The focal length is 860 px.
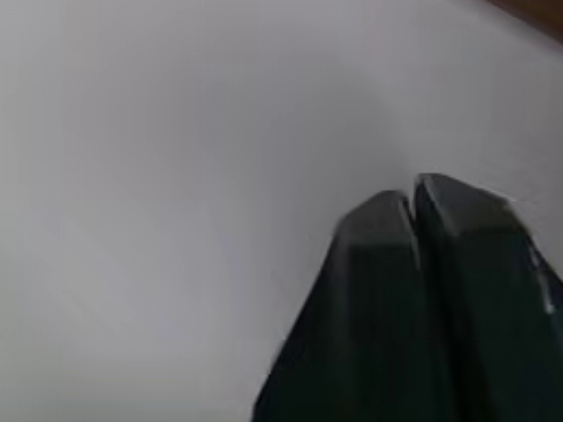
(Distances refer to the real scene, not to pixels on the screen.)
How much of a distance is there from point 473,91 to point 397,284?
5.8 cm

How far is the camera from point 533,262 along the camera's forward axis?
0.07m

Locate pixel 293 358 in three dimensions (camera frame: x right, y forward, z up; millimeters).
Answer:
(1, 69, -12)

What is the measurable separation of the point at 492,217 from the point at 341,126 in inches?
1.74

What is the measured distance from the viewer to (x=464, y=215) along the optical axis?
2.98 inches

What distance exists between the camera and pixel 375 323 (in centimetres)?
6.7

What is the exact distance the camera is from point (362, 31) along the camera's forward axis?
0.12 meters

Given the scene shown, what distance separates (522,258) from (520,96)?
5.7cm

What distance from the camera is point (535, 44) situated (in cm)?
12.4

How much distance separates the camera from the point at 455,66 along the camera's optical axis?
122 millimetres

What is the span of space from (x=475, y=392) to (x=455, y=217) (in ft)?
0.06

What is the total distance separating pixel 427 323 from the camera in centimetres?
6.7

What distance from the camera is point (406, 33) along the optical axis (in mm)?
124

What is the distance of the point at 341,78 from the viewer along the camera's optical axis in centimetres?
12.0

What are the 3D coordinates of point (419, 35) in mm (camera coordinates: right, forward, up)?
(20, 124, 26)

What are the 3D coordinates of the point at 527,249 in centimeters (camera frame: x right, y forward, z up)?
(2.1, 7.1, -0.3)
